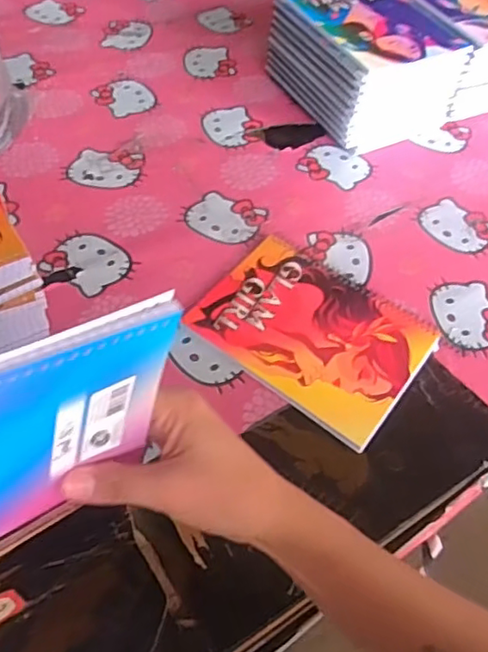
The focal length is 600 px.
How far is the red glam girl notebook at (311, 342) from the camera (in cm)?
55.7
